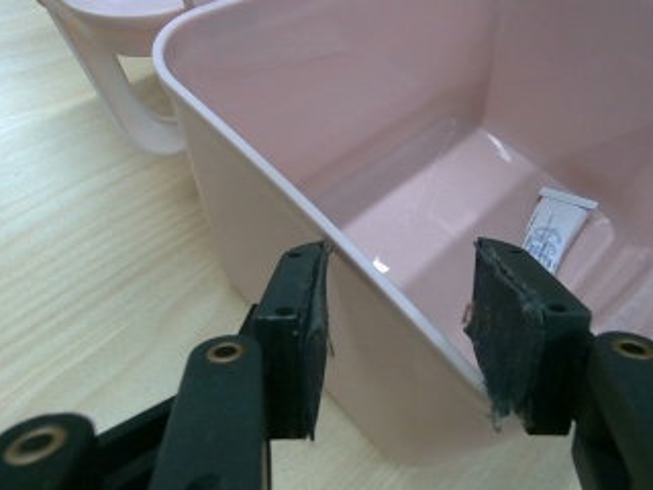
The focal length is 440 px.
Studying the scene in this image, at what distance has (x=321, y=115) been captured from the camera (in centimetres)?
22.0

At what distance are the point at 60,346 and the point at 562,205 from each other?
0.909ft

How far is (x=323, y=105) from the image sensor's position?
216 mm

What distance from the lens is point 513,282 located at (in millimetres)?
78

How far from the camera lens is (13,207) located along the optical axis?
0.252 meters

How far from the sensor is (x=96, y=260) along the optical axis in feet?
0.776

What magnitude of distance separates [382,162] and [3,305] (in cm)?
20.9

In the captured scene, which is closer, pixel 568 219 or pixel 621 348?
pixel 621 348

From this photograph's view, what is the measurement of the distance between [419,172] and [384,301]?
0.644 ft

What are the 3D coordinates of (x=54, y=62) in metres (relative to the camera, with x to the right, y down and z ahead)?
(-0.186, -0.126, 0.320)

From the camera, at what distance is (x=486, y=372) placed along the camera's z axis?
0.283 feet

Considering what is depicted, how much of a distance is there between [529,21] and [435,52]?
0.184 feet

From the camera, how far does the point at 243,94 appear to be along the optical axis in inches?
7.15

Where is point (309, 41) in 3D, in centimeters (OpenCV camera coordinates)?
(-0.7, -8.5, 18.7)

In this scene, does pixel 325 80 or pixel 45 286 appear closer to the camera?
pixel 325 80

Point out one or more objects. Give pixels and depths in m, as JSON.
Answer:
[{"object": "small white tube", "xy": [558, 229], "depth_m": 0.248}]

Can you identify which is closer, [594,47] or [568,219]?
[594,47]

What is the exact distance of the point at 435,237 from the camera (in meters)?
0.248
